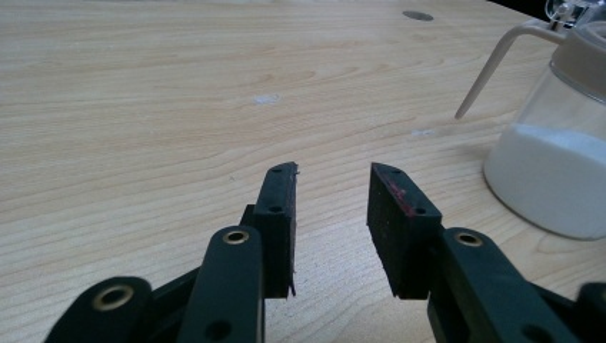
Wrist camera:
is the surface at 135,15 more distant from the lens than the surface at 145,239 yes
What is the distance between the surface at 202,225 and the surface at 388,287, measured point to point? It comes to 9.5 centimetres.
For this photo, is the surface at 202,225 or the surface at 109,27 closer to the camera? The surface at 202,225 is closer.
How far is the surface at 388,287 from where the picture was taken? Maybe 14.2 centimetres.
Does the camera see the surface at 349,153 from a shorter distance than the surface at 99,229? no
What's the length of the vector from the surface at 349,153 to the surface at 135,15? My estimate is 31.8 centimetres.
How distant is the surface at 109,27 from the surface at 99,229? roughly 27.1 centimetres
